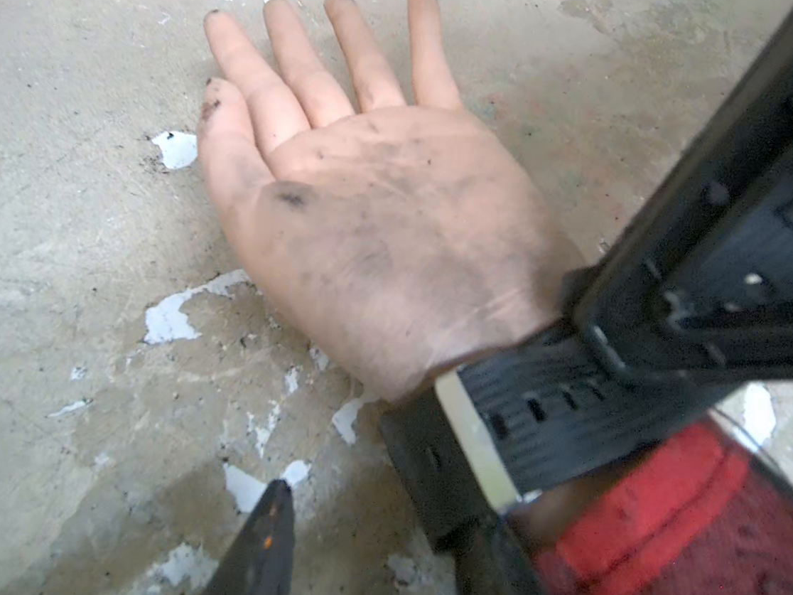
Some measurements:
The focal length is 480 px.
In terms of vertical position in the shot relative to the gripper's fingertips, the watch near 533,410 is further up.
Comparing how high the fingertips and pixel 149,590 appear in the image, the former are higher.
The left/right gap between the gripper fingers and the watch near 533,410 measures 3 cm right.
